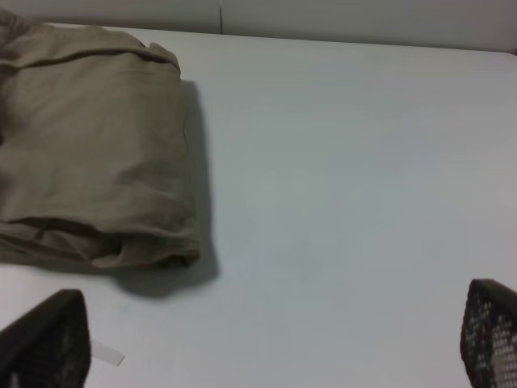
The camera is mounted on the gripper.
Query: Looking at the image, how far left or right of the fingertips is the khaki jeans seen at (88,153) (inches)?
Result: Should be 5.3 inches to the left.
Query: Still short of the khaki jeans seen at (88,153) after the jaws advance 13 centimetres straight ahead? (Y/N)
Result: Y
